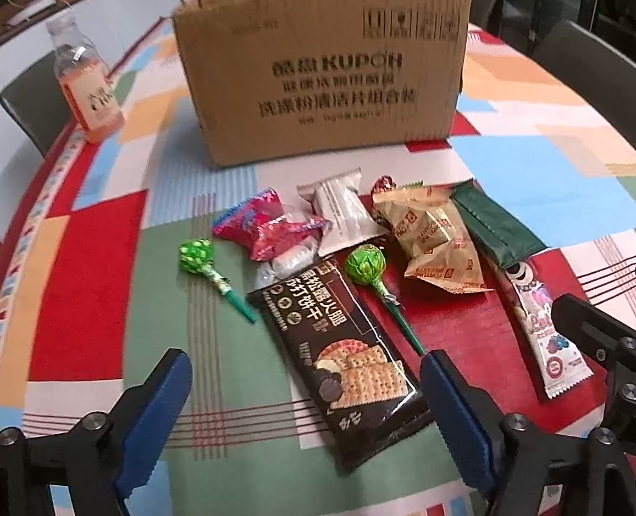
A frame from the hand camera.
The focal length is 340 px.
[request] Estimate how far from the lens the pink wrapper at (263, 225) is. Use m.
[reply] approximately 0.215m
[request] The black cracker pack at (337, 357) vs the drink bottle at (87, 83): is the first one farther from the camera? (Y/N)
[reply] N
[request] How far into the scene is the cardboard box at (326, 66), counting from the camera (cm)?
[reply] approximately 23.0cm
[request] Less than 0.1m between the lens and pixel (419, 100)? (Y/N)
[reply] N
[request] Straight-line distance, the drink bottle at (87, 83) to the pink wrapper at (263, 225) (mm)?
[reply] approximately 333mm
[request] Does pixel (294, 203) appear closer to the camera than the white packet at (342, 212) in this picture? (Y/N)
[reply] N
